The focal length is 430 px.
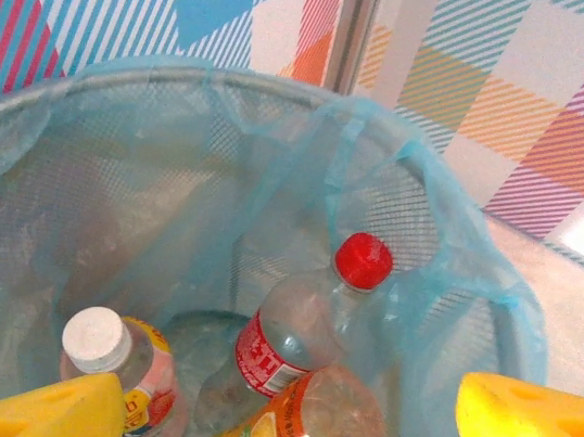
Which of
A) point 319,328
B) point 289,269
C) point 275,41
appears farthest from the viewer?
point 275,41

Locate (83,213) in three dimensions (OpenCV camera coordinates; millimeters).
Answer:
(-124, -3, 250)

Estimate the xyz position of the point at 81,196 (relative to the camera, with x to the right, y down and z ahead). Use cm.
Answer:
(-12.1, -1.2, 24.3)

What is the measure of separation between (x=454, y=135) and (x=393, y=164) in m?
0.40

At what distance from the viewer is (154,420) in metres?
0.28

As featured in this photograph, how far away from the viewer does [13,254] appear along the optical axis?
0.727 feet

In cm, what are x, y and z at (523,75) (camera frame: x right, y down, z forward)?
(25.5, -15.7, 47.3)

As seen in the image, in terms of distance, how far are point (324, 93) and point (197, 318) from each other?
26.0 cm

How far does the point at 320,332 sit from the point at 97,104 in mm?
176

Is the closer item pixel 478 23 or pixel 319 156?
pixel 319 156

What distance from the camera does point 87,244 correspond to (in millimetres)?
263

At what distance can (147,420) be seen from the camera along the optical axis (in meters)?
0.26

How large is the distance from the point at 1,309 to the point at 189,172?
12.8cm

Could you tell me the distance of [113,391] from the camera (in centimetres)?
8.7

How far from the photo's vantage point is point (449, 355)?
0.598 feet

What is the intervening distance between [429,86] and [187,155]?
0.39 m

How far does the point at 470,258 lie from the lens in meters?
0.18

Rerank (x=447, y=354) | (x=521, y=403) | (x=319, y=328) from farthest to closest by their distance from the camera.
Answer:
(x=319, y=328) > (x=447, y=354) > (x=521, y=403)

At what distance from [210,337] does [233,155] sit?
22.5cm

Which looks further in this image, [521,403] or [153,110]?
[153,110]

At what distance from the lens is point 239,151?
0.25m

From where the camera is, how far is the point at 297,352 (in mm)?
259

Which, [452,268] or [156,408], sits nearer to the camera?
[452,268]
